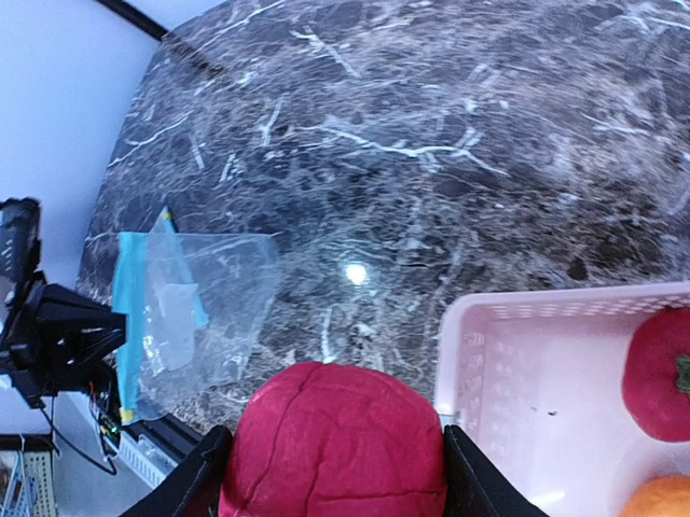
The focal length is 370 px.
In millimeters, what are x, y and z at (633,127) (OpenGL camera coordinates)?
(241, 106, -217)

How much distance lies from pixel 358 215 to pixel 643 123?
10.48 inches

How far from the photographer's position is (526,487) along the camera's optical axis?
0.205 metres

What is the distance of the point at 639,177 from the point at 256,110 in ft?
1.386

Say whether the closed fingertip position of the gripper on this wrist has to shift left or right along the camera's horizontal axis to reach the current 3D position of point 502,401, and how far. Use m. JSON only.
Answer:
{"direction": "right", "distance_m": 0.119}

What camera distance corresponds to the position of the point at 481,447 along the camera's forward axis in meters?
0.231

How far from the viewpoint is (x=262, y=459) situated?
0.237 feet

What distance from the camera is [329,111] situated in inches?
14.74

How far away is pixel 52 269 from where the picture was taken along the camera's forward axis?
2.030 feet

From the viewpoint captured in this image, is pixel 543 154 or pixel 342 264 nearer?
pixel 543 154

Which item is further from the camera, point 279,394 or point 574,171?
point 574,171

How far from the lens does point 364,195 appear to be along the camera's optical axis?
330 millimetres

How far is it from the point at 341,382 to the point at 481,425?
202 mm

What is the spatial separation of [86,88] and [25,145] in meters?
0.191

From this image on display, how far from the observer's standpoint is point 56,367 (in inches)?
8.42

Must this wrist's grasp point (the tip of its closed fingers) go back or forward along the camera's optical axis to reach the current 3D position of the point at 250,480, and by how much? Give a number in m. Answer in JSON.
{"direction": "back", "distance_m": 0.024}

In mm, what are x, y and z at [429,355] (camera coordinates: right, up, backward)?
(72, -74, -270)

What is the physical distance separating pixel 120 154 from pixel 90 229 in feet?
0.543

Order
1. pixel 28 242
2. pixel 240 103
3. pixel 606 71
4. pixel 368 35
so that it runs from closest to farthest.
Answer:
pixel 28 242 → pixel 606 71 → pixel 368 35 → pixel 240 103

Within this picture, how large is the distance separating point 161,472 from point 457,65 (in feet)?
1.922

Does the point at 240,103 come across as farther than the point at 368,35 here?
Yes

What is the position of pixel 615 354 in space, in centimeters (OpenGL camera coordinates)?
(19.3, -6.6, -19.8)

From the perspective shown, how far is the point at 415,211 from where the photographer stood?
30.2 cm

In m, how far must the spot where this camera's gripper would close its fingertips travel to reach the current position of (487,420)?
0.189

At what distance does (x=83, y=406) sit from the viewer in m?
0.531

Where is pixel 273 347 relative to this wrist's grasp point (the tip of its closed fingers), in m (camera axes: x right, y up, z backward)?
(-0.060, -0.033, -0.252)

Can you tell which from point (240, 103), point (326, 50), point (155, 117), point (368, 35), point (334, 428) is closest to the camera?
point (334, 428)
